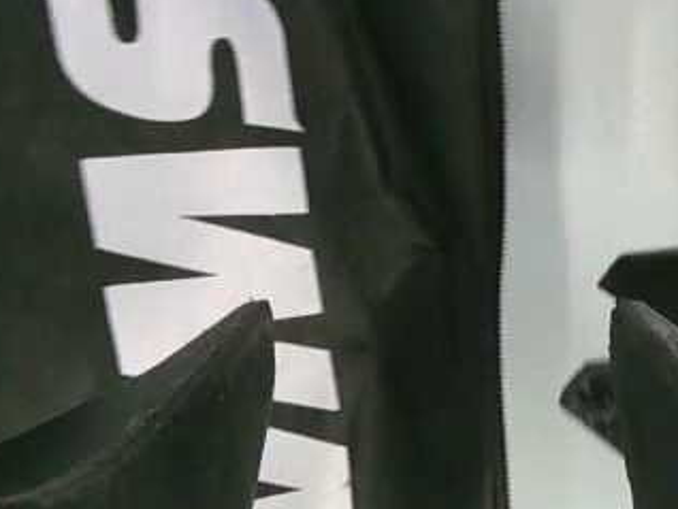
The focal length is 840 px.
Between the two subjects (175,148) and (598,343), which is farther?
(598,343)

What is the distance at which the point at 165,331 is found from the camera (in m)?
0.214

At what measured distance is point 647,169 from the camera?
0.342 m

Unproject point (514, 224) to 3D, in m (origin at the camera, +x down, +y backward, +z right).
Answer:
(-0.011, -0.299, 0.064)

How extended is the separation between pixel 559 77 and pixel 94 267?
0.189 meters

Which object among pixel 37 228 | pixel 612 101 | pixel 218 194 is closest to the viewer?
pixel 37 228

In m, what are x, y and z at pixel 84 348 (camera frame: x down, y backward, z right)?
(0.022, -0.204, -0.058)

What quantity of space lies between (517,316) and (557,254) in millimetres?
31

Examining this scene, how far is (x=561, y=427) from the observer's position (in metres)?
0.319

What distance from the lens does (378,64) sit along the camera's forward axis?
245 millimetres

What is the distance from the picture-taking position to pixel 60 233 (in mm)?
200

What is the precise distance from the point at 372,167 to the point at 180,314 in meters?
0.071

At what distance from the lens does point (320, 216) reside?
23.7 cm

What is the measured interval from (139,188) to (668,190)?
239 millimetres

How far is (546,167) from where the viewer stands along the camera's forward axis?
1.009ft

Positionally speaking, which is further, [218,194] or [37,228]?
[218,194]

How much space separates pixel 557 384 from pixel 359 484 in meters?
0.111

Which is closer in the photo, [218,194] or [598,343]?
[218,194]

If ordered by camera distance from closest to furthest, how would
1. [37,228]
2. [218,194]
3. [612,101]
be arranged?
[37,228] < [218,194] < [612,101]

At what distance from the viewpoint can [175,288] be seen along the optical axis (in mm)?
215

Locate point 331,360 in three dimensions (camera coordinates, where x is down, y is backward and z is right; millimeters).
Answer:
(30, -238, -2)

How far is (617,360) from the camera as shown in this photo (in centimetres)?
14.2
